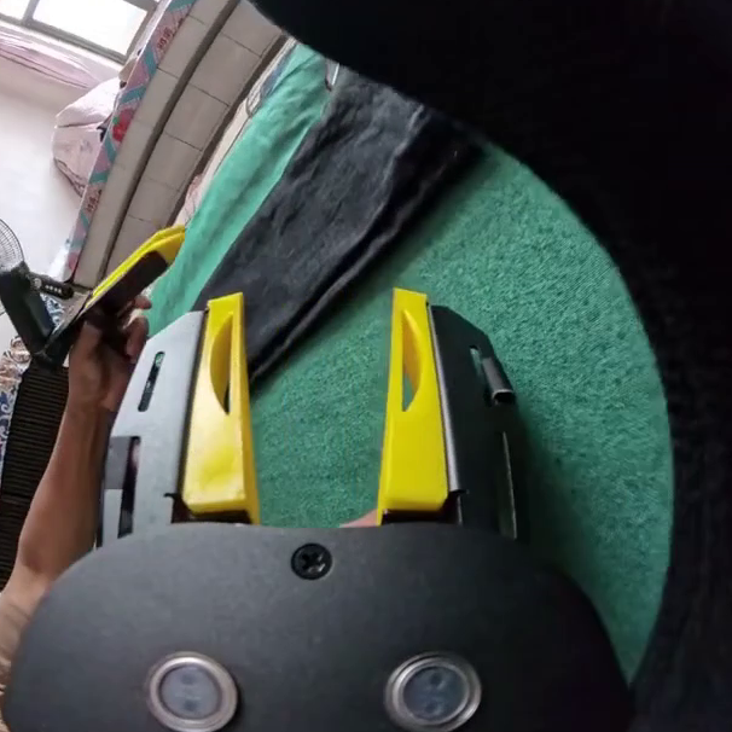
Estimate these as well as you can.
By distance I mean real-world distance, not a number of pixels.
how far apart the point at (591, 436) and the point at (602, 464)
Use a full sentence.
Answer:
A string stretched from the point at (591, 436) to the point at (602, 464) would measure 1.3 cm.
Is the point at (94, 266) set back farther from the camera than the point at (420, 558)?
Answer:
yes
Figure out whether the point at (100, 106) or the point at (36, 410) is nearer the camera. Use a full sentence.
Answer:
Between the point at (36, 410) and the point at (100, 106), the one closer to the camera is the point at (36, 410).
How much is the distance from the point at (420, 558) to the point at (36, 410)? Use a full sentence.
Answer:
distance from the point at (420, 558) to the point at (36, 410) is roughly 176.9 cm
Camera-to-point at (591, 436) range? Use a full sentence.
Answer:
Along the camera's viewing axis, the point at (591, 436) is 12.9 cm out.
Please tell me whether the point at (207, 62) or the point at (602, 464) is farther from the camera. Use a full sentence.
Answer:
Given the point at (207, 62) and the point at (602, 464), the farther one from the lens is the point at (207, 62).
